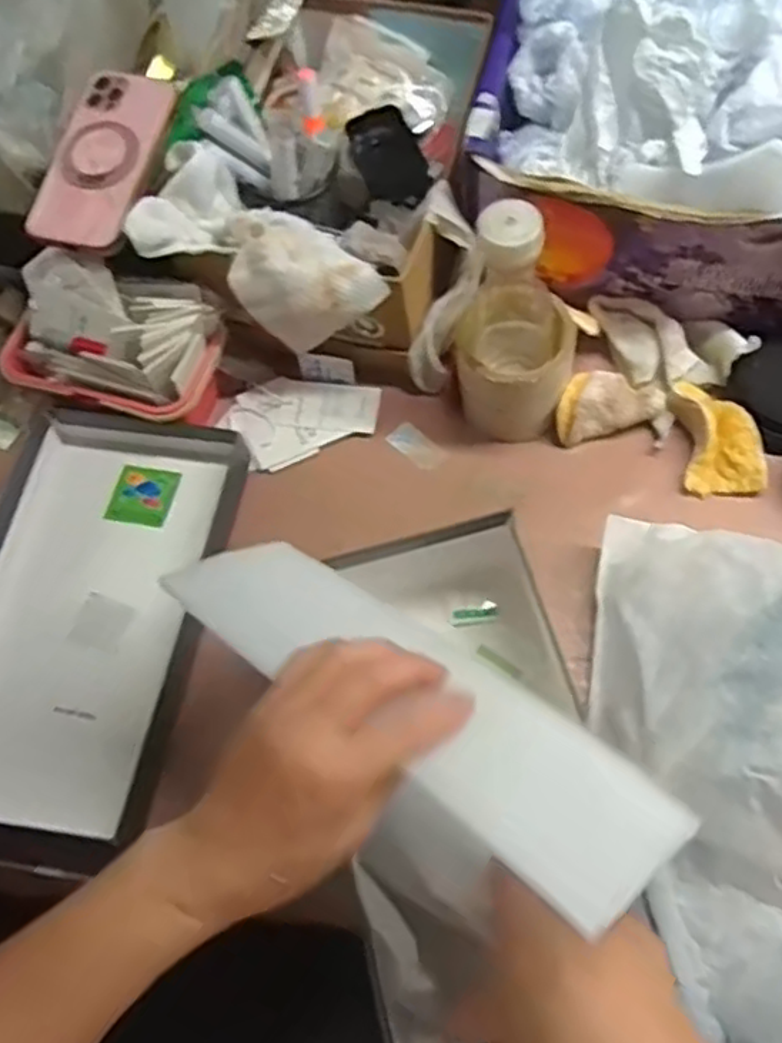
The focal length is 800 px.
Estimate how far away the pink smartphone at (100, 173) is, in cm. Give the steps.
Opposite edges: (138, 75), (64, 247)
True size across the line of sight ≈ 13.8 cm
Size in pixels = √((138 − 64)² + (247 − 75)²) = 187 px
Depth = focal length × true size / size in pixels = 800 × 13.8 / 187 = 59.0 cm
